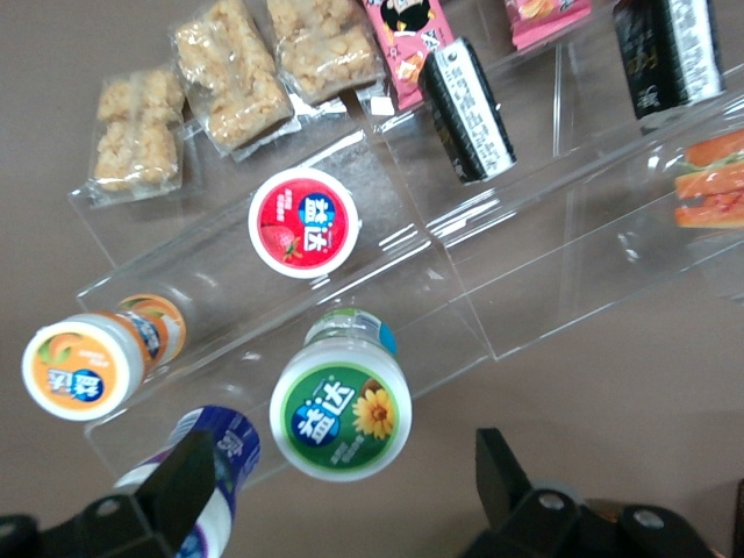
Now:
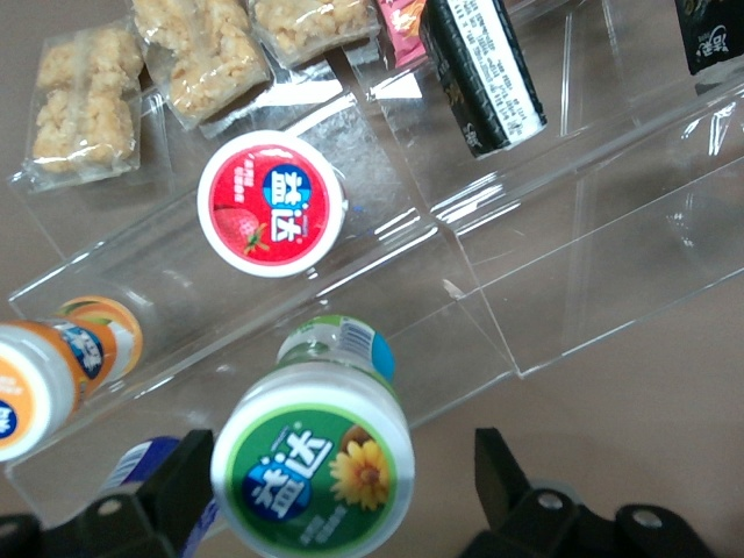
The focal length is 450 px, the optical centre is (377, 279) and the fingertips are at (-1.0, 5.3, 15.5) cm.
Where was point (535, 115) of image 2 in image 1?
[507, 155]
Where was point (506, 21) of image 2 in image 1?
[484, 82]
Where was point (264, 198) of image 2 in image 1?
[299, 218]
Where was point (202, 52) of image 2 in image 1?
[237, 92]
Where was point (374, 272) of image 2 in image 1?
[381, 276]
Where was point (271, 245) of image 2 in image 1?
[303, 254]
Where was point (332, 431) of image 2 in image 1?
[355, 382]
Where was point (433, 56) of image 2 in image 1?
[428, 103]
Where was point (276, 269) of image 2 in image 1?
[306, 271]
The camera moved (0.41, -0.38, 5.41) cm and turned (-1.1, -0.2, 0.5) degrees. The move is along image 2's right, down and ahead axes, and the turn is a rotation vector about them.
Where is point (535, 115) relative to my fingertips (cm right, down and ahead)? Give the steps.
Match in image 1: (507, 155)
Lens distortion: small
Corrected for the turn = (507, 155) rotated by (1.1, 0.2, -0.5) degrees = (508, 144)
Shift in y = 144 - 115 = 29 px
Pixels from centre = 144 - 279 = -135 px
Depth = (focal length * move down - pixels from centre * move ahead) / shift = (450 * (-0.38) - (-135) * 5.41) / 29 = (-171 - (-730.35)) / 29 = 559.35 / 29 = 19.3 cm
Right of the camera = (x - centre x) * depth / focal length = (535 - 377) * 19.3 / 450 = 6.8 cm
Down from the camera = (y - centre y) * depth / focal length = (115 - 279) * 19.3 / 450 = -7.0 cm
From the fingertips = (right, down, depth) - fingertips = (6.8, -7.0, 19.3) - (-1.0, 5.3, 15.5) = (7.8, -12.3, 3.8) cm
Between the fingers? no
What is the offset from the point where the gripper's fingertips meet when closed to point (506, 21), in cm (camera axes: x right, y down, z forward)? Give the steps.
Match in image 1: (484, 82)
Lens distortion: small
Corrected for the turn = (484, 82) rotated by (1.1, 0.2, -0.5) degrees = (485, 71)
Shift in y = 71 - 21 = 50 px
Pixels from centre = 71 - 279 = -208 px
Depth = (focal length * move down - pixels from centre * move ahead) / shift = (450 * (-0.38) - (-208) * 5.41) / 50 = (-171 - (-1125.28)) / 50 = 954.28 / 50 = 19.1 cm
Right of the camera ≈ 5.6 cm
Down from the camera ≈ -11.1 cm
From the fingertips = (right, down, depth) - fingertips = (5.6, -11.1, 19.1) - (-1.0, 5.3, 15.5) = (6.6, -16.4, 3.6) cm
Between the fingers? no
